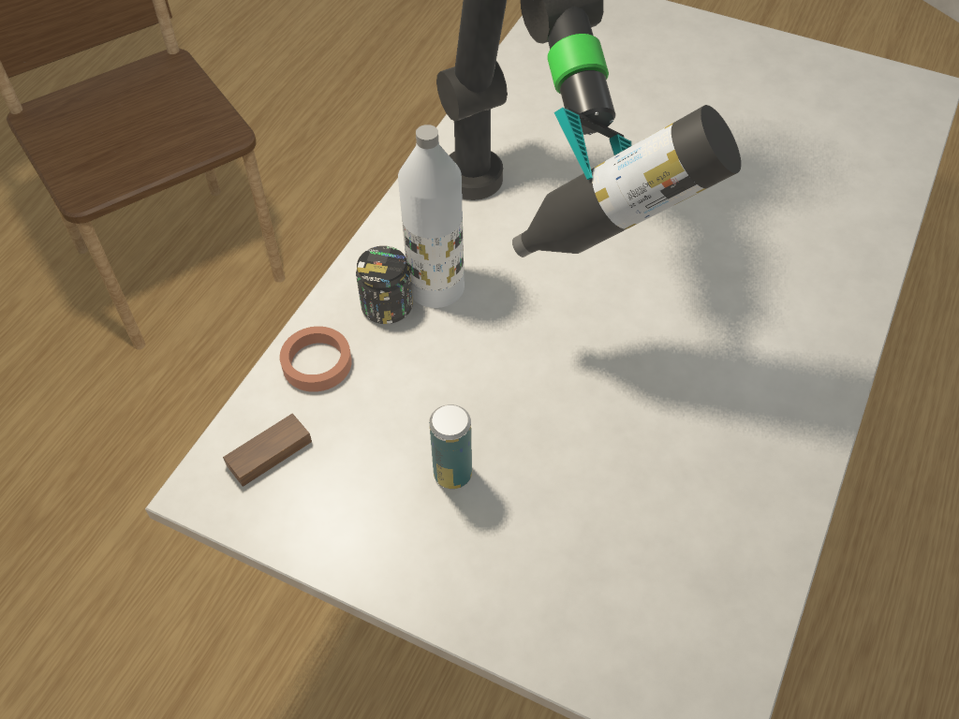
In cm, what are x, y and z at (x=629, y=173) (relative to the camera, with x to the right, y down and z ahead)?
(17.9, -22.2, 119.1)

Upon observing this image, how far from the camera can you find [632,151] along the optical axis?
1199 mm

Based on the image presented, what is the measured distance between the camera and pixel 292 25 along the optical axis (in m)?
3.187

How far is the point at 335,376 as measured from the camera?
144.0cm

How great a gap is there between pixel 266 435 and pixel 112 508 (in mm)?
952

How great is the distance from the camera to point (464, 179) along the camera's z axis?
5.450 ft

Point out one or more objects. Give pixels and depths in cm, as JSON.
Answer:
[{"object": "block", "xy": [267, 449], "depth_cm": 136.3}, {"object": "can", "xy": [451, 446], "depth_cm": 125.9}]

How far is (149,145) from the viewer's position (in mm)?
2170

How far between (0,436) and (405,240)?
132.4 cm

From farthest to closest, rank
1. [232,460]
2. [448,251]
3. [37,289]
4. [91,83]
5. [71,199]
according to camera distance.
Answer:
[37,289]
[91,83]
[71,199]
[448,251]
[232,460]

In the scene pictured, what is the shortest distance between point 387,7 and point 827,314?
86.21 inches

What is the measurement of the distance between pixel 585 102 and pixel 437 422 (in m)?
0.446

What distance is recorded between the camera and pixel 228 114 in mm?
2229

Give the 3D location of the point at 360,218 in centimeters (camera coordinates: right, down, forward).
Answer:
(-32.0, -37.8, 267.5)

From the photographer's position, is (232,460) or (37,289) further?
(37,289)

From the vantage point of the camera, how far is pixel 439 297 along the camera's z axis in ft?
4.993

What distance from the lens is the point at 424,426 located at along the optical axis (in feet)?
4.633

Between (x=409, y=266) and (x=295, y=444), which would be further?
(x=409, y=266)
